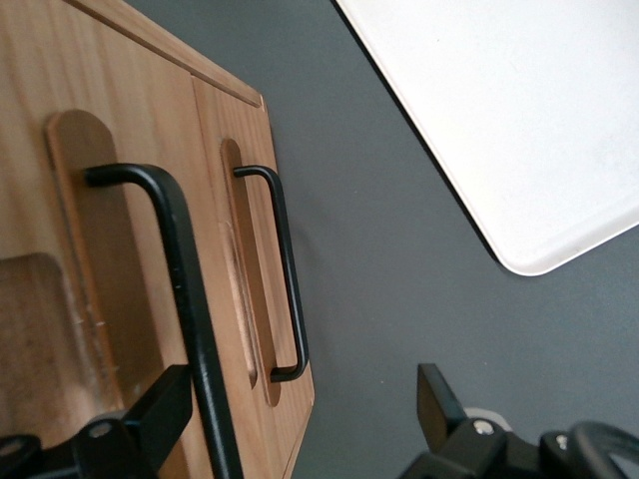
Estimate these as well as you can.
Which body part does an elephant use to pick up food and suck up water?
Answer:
An elephant uses its trunk.
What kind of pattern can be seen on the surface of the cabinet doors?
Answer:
Wood grain
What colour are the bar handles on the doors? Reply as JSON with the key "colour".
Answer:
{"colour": "black"}
Roughly how far is the long thin black bar handle seen at (191, 310) from point (263, 106) in the actual scene?
Answer:
29.2cm
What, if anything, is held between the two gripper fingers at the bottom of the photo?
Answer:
Nothing appears to be held between the gripper fingers.
What's the camera depth reading for point (335, 343)?
Answer:
43.8cm
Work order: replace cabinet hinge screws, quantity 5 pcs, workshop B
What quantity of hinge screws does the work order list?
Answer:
5 pcs
How much distance separates the camera from the long thin black bar handle seen at (191, 310)?
Answer:
13.5cm
